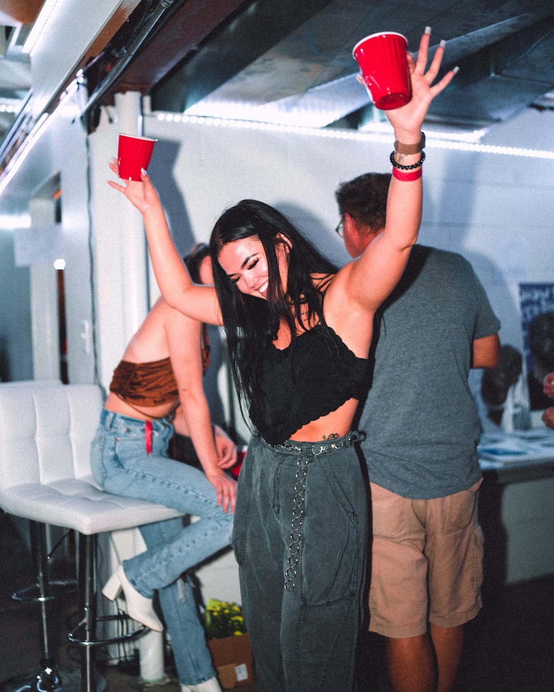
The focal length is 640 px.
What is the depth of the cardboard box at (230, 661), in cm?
237.1
